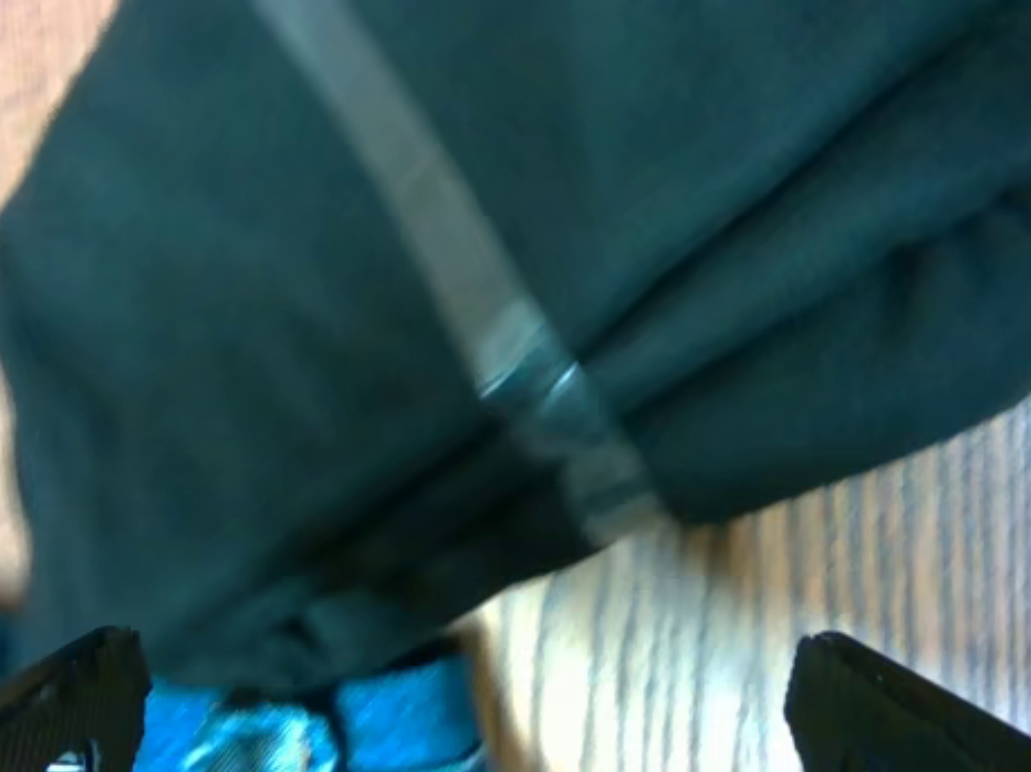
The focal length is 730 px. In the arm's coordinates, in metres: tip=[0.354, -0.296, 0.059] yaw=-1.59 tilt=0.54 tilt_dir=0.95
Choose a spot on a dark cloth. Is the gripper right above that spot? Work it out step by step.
Dark cloth: at (825, 257)
Spot straight below the gripper: (608, 531)
Offset right in the picture ≈ 0.039 m
Offset up in the picture ≈ 0.054 m
Picture right, in the arm's axes = (cos(yaw), sin(yaw)) = (cos(-1.59), sin(-1.59)) = (-0.019, -1.000)
Picture up, in the arm's axes = (-sin(yaw), cos(yaw)) = (1.000, -0.019)
Move = offset right × picture right + offset up × picture up = 0.039 × (-0.019, -1.000) + 0.054 × (1.000, -0.019) = (0.053, -0.040) m
Goal = tip + move = (0.354, -0.296) + (0.053, -0.040) = (0.407, -0.336) m
Distance to move = √(0.053² + (-0.040)²) = 0.066 m
Lined up (within 0.02 m)? 0.066 ≥ 0.02, so no
